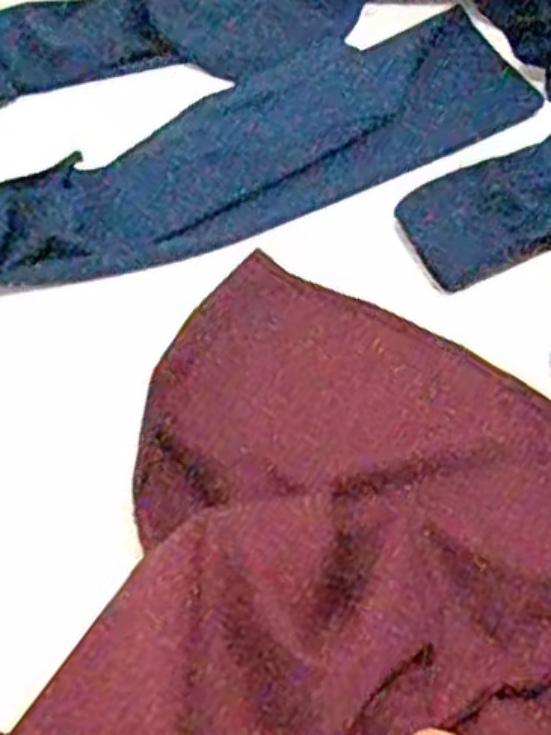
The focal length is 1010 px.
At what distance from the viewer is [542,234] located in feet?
2.107

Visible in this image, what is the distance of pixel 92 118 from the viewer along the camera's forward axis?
0.816m

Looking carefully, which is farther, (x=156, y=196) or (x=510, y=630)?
(x=156, y=196)

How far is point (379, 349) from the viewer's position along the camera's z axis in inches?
23.30

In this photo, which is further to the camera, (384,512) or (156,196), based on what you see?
(156,196)

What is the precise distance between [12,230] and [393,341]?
0.266 metres

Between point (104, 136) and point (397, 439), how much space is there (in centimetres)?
40.6

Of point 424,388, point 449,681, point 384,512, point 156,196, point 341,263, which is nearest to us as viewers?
point 449,681

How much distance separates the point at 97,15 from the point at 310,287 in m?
0.368

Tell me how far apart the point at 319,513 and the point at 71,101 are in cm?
46.9

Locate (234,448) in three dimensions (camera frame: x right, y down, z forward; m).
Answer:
(-0.020, 0.041, 0.536)

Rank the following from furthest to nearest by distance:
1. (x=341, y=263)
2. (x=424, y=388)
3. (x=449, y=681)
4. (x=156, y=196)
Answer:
1. (x=156, y=196)
2. (x=341, y=263)
3. (x=424, y=388)
4. (x=449, y=681)

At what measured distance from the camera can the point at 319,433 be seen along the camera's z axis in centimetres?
54.5

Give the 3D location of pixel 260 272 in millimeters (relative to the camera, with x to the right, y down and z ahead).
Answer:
(-9, -60, 634)

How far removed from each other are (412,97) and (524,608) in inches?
17.26

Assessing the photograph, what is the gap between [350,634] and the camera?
446 mm

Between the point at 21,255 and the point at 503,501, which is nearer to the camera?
the point at 503,501

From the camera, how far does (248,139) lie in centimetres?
75.3

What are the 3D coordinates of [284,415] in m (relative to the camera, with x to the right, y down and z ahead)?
(0.006, 0.025, 0.555)

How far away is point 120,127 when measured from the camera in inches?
32.03

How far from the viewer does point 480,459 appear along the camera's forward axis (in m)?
0.529

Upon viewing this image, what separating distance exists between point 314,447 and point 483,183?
0.791ft

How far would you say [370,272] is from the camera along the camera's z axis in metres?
0.633
